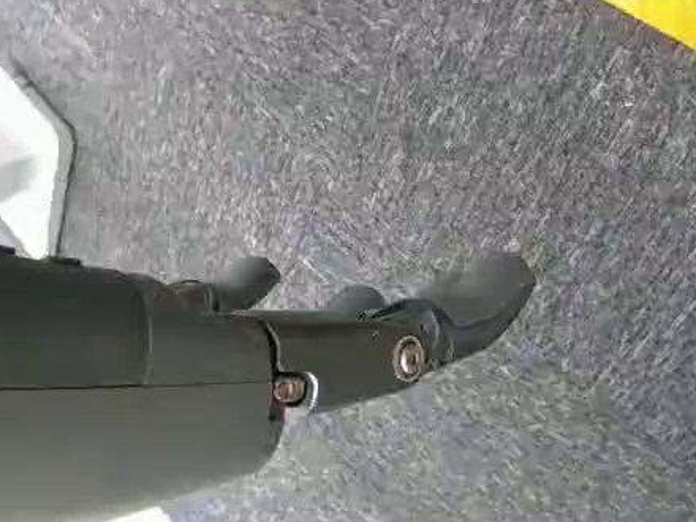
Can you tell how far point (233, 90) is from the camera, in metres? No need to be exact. 1.05 m.
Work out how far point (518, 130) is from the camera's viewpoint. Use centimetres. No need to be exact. 75 cm.
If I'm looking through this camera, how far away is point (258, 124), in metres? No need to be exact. 1.03 m.
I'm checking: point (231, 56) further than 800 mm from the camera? Yes.
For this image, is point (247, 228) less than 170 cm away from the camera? Yes.
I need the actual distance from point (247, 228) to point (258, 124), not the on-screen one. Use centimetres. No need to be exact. 18 cm.
